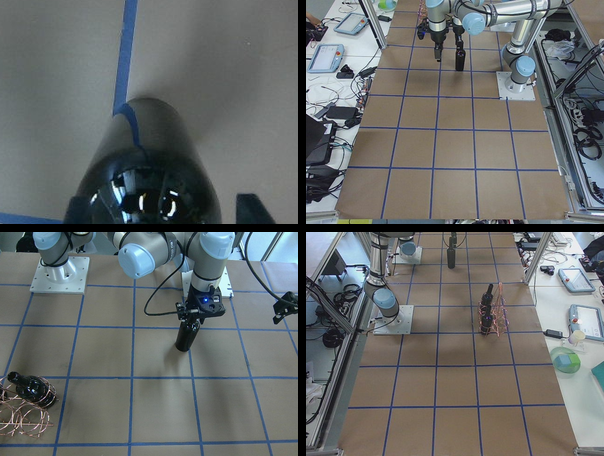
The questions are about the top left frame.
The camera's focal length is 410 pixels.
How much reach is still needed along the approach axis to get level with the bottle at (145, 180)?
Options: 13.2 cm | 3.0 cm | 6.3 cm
3.0 cm
